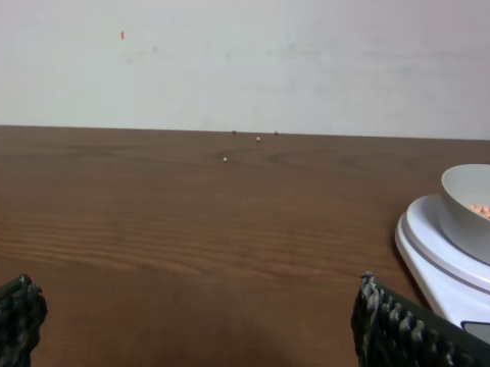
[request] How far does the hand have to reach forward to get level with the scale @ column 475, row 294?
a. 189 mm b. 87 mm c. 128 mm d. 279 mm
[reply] c.
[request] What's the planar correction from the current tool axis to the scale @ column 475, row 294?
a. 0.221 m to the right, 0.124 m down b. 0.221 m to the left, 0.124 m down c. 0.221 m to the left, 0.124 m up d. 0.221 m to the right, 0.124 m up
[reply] a.
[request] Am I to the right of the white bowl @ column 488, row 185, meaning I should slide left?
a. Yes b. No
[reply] b.
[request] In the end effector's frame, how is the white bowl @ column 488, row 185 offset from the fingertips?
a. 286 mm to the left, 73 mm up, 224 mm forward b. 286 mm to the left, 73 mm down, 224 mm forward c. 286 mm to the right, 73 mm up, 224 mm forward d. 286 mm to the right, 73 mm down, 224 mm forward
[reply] d.
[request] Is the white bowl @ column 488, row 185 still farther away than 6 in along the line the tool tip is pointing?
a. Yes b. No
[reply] a.
